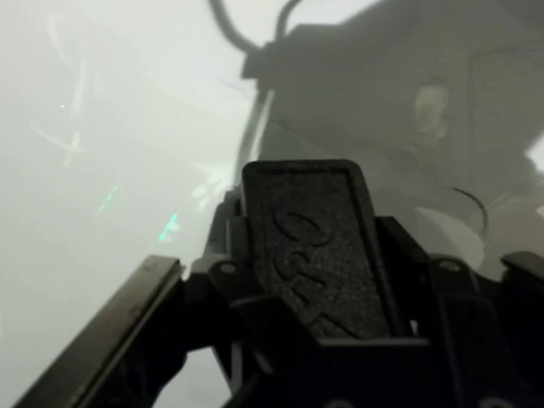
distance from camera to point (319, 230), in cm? Around 15.5 centimeters
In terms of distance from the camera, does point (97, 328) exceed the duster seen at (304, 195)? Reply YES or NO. NO
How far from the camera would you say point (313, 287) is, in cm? Around 14.1 centimeters
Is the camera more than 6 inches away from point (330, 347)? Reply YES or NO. NO
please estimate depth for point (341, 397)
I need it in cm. Around 7.3 centimeters
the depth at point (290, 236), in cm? Around 15.2 centimeters
